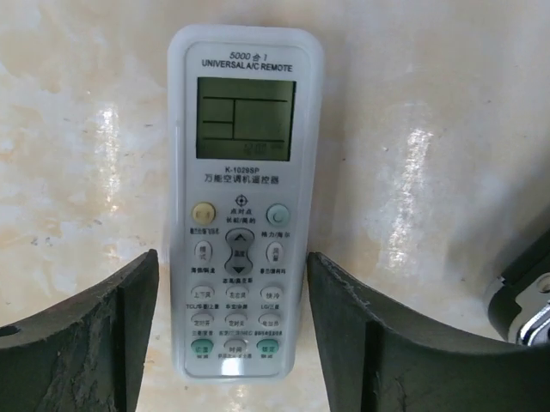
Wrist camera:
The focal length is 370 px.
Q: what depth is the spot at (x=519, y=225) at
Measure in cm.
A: ~14.3 cm.
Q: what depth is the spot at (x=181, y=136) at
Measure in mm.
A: ~116 mm.
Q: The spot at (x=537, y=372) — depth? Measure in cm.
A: ~4.3 cm.
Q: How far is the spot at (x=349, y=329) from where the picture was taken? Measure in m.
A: ~0.096 m.
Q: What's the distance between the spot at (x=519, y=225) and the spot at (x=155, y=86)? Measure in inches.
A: ~5.7 in.
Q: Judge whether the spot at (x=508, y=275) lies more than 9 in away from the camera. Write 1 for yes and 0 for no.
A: 0
